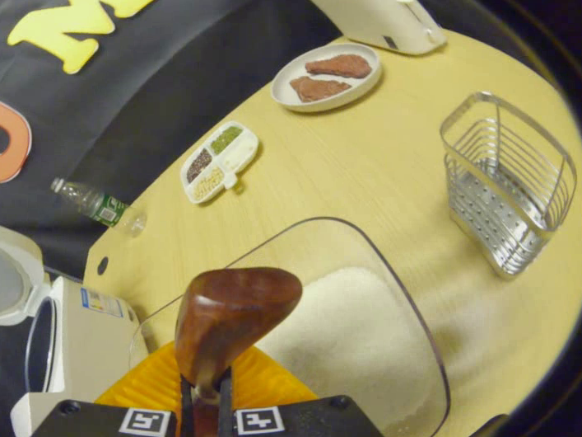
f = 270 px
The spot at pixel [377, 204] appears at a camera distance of twenty-six centimetres.
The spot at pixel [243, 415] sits six centimetres from the camera.
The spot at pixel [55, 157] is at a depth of forty-eight centimetres.
